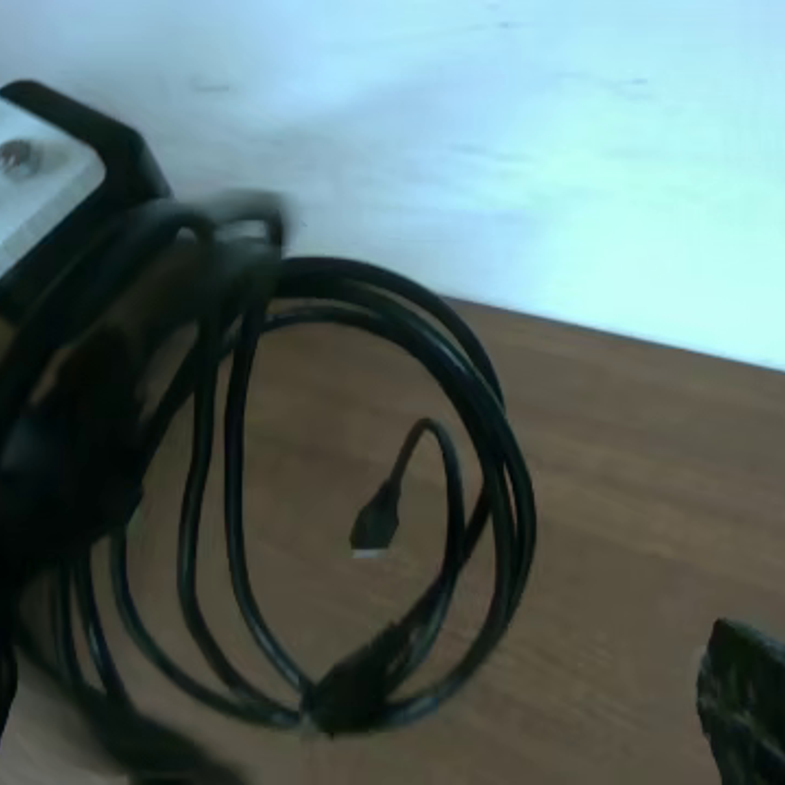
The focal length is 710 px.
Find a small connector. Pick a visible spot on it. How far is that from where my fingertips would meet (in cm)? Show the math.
Where the fingertips would meet: pixel (360, 650), depth: about 9.5 cm
Small connector: pixel (376, 524), depth: about 47.1 cm
Ahead = object depth - fingertip depth = 47.1 - 9.5 = 37.6 cm
Right of the fingertips: about 0.9 cm
Down from the fingertips: about 5.4 cm
Distance = sqrt(ahead^2 + right^2 + down^2) = sqrt(37.6^2 + 0.9^2 + 5.4^2) = 38.0 cm
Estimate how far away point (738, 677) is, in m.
0.086
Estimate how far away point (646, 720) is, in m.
0.377
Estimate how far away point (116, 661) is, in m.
0.460
